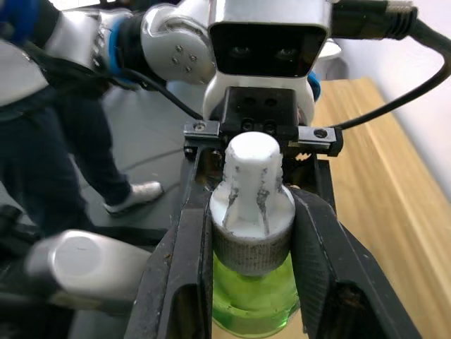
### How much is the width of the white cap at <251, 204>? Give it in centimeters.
Something like 2.4 cm.

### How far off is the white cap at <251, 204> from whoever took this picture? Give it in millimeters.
Maybe 75 mm.

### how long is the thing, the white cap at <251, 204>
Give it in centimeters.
Somewhere around 4.4 cm.

